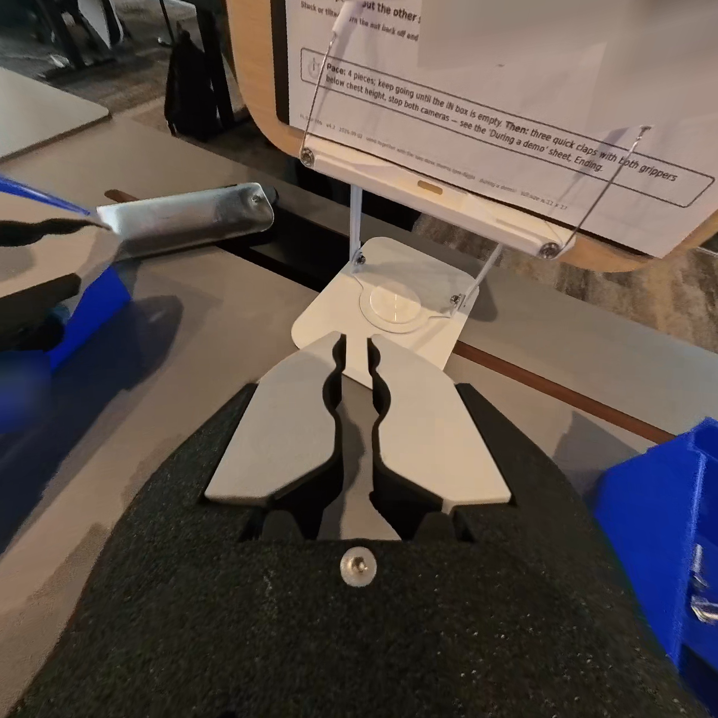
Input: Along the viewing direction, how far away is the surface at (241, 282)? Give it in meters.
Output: 0.364 m
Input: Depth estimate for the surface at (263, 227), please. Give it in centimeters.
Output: 39.8 cm
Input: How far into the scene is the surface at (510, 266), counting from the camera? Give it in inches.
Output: 64.3 in
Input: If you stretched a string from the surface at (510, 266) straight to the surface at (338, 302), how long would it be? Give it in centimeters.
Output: 158.7 cm
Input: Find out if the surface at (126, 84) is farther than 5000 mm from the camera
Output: no
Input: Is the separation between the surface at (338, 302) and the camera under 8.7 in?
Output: no
